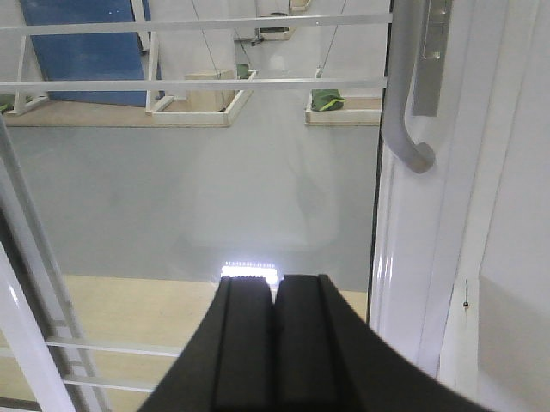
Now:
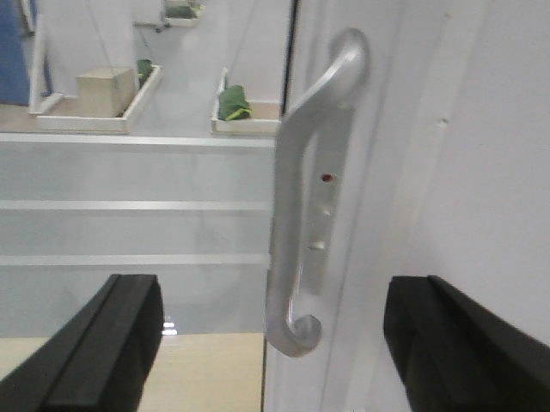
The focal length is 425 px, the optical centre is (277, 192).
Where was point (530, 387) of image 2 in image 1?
on the gripper
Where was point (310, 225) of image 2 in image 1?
[428, 30]
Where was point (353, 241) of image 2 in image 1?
[469, 53]
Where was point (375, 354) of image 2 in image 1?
[489, 198]
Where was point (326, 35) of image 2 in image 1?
out of view
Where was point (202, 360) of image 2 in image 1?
hidden
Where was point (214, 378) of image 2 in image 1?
hidden
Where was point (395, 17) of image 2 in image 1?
out of view
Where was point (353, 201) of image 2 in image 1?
[470, 5]
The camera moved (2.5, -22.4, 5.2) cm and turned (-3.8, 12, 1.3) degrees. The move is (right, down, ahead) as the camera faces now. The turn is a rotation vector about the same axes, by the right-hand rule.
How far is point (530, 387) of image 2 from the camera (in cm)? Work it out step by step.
In image 1: it moves with the camera, so can't triangulate
Depth by eye ≈ 7.2 cm
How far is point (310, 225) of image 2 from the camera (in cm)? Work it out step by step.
In image 1: (428, 30)
Lens distortion: small
Without the rotation = (428, 30) rotated by (3.8, -12, -1.3) degrees = (332, 3)
Disparity in y = 3 - 225 = -222 px
Pixels from centre = 3 - 192 = -189 px
Depth = (focal length * move down - pixels from centre * move ahead) / disparity = (425 * (-22.4) - (-189) * 5.2) / (-222) = (-9520 - (-982.8)) / (-222) = -8537.2 / (-222) = 38.5 cm
